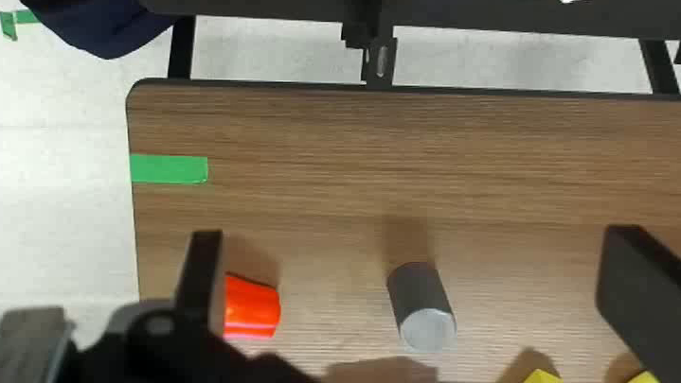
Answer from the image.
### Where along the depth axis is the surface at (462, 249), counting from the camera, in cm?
59.5cm

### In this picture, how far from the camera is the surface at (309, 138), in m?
0.539m

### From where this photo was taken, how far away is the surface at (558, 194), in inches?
22.5in

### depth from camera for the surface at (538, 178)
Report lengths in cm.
56.4cm

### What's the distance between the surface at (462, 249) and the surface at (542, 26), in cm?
19.4cm

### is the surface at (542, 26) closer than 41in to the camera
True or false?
true

